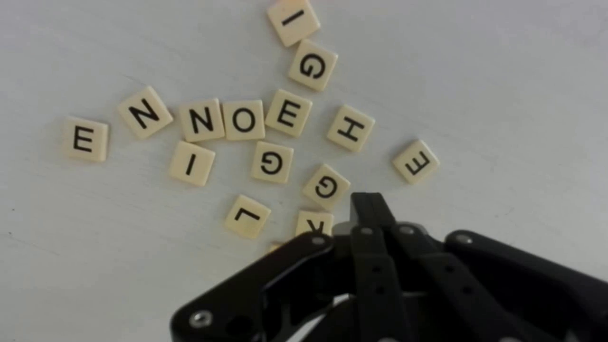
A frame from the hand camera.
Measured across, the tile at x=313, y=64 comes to 2 centimeters.
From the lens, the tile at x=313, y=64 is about 16 centimeters away.
